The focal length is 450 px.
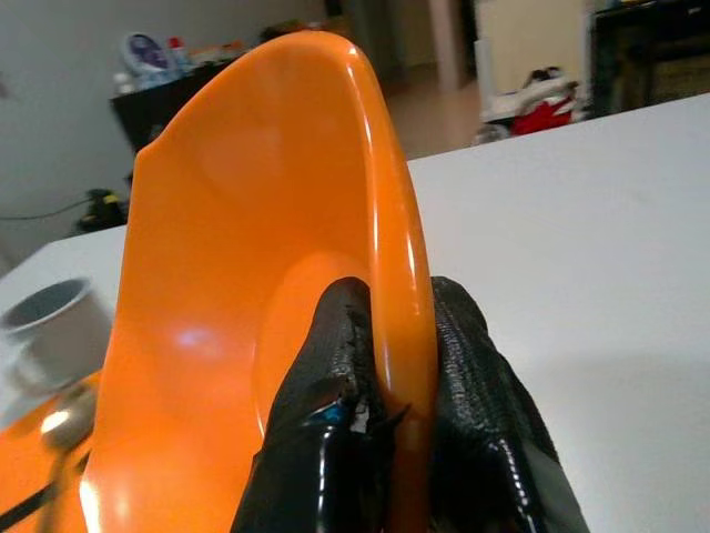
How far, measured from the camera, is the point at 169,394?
0.19 meters

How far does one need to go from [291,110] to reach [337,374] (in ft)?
0.29

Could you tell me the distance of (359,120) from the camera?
0.09m

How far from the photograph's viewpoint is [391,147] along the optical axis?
79 millimetres

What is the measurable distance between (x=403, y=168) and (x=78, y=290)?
0.44 m

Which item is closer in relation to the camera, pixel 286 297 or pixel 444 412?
pixel 444 412

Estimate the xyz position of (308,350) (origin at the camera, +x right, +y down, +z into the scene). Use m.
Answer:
(-0.007, 0.014, 0.068)

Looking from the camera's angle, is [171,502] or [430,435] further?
[171,502]

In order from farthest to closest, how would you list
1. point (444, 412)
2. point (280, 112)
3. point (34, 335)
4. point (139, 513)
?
point (34, 335) > point (139, 513) > point (280, 112) > point (444, 412)

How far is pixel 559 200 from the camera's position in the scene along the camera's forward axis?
1.506ft

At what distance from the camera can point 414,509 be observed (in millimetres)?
61

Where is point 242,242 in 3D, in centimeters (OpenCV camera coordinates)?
(-4.5, -0.7, 18.3)

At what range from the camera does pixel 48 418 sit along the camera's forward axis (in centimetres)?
35.0

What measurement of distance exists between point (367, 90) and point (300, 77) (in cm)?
3.3

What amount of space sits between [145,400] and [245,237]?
8.4cm

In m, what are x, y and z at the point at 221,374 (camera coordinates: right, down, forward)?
(-0.056, 0.048, 0.191)

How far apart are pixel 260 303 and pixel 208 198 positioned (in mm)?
47

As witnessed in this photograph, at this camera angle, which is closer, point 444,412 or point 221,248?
point 444,412

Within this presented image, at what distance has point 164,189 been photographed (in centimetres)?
17.9

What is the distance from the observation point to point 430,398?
0.06 meters

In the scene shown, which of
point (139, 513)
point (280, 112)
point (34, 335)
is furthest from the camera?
point (34, 335)

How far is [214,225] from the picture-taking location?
0.18 meters

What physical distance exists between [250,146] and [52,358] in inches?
13.16
